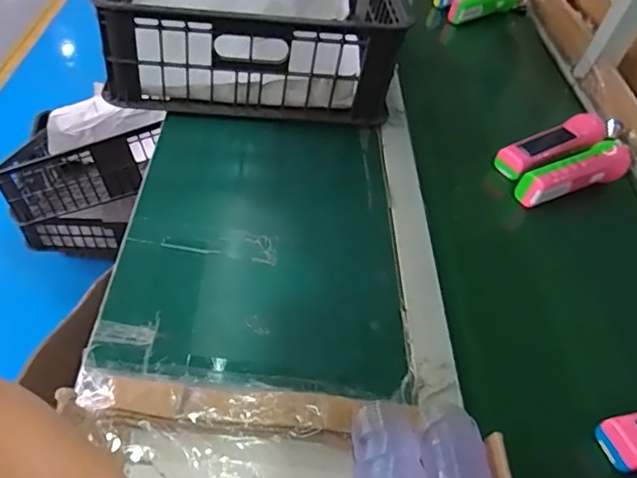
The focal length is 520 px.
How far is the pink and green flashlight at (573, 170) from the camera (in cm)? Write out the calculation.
Edges: (515, 199), (630, 152)
Actual size ~ 15.8 cm
Size in the image = sqrt((630 - 515)**2 + (199 - 152)**2) = 124 px
Distance from the camera = focal length * actual size / size in the image = 520 * 15.8 / 124 = 66.3 cm
